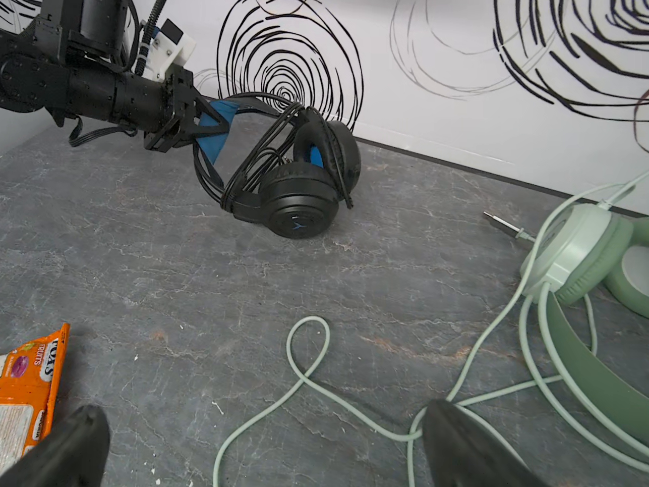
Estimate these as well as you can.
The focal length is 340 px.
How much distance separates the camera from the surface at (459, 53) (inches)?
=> 20.3 in
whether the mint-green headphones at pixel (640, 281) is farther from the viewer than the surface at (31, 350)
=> yes
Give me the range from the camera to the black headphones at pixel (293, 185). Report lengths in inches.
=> 15.5 in
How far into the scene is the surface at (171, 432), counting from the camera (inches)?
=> 11.6 in
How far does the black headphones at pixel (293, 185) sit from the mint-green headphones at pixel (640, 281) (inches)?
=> 14.6 in
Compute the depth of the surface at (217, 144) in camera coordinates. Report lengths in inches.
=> 17.1 in
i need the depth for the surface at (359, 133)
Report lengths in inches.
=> 25.4 in
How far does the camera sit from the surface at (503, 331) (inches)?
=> 15.8 in
